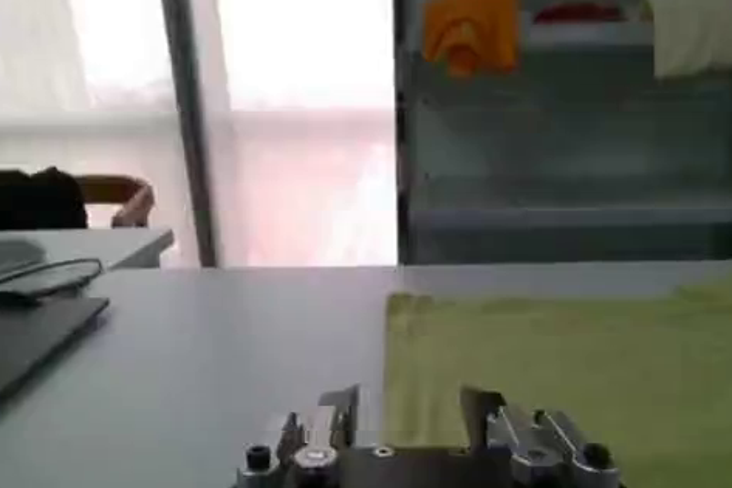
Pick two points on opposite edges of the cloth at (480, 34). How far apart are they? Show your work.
Physical size ≈ 18.0 cm
Edges: (424, 34), (517, 34)
Size in the image = 517 - 424 = 93 px
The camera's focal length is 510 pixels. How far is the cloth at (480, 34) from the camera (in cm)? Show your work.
Distance = focal length × physical size / size in the image = 510 × 18.0 / 93 = 98.7 cm
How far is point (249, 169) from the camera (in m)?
1.718
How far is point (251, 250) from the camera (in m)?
1.813
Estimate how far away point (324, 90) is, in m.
1.603
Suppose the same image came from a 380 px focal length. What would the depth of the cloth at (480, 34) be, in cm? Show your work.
Distance = focal length × physical size / size in the image = 380 × 18.0 / 93 = 73.5 cm
